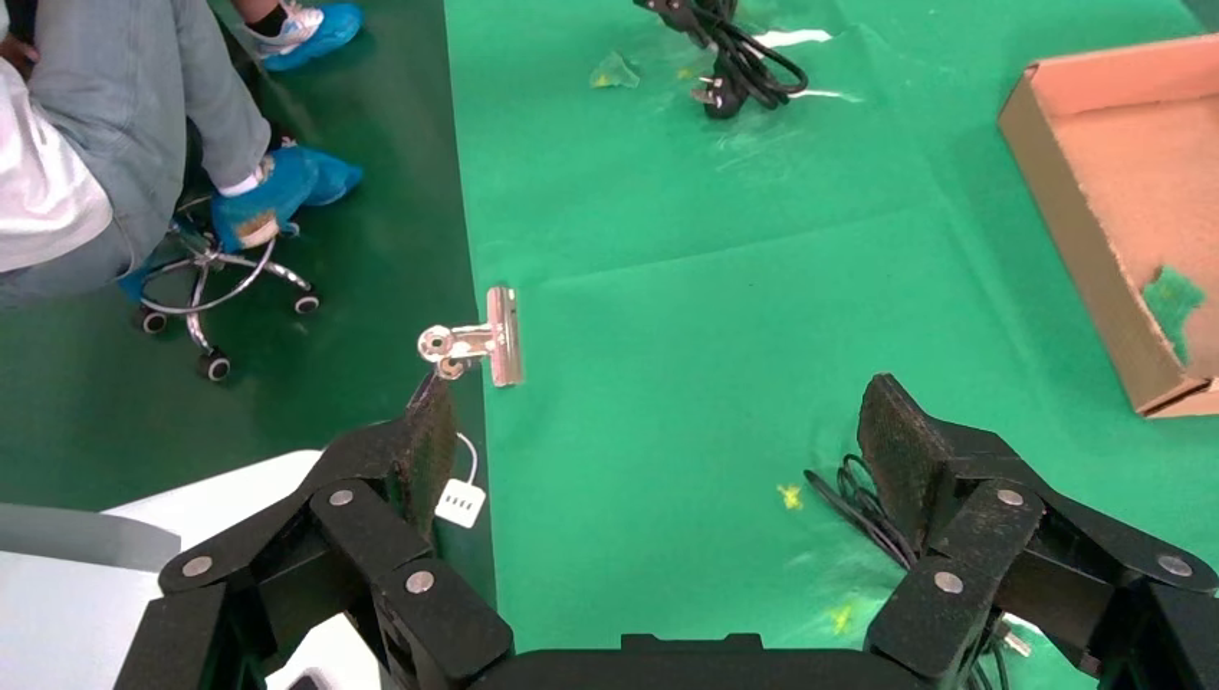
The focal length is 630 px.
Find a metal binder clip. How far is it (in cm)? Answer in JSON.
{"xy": [450, 345], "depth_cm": 41.3}
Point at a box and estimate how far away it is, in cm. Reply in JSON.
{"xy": [1110, 111], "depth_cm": 43.8}
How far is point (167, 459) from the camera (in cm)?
119.4
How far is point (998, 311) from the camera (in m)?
0.386
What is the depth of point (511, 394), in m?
0.396
